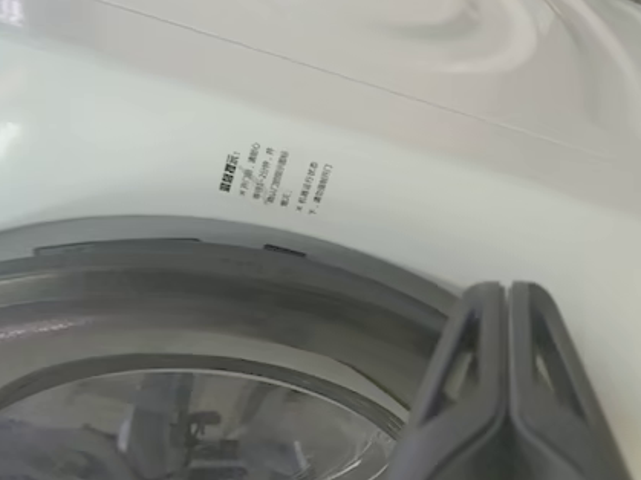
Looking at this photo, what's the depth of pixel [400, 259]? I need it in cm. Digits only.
36.5

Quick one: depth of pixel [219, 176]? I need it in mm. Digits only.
342

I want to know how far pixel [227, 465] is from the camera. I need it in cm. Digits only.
50.5

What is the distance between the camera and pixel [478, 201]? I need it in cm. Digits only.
34.1

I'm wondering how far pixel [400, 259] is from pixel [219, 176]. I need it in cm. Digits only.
9.3

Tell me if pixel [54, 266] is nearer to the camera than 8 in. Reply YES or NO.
NO

